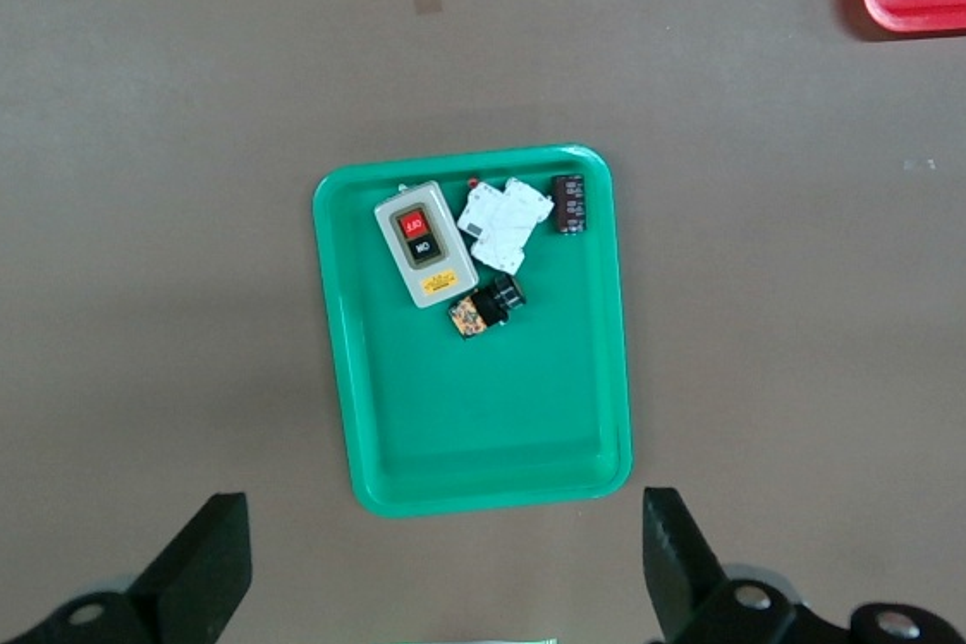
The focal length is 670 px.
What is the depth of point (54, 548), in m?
0.664
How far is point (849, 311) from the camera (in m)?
0.635
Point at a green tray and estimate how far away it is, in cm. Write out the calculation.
Location: (489, 435)
Edges: (458, 155), (495, 507)
Span in pixels = sqrt((495 - 458)^2 + (507 - 155)^2) = 354 px
Real span: about 33.2 cm
Distance = focal length * real span / span in pixels = 670 * 33.2 / 354 = 62.8 cm
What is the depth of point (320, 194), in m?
0.589
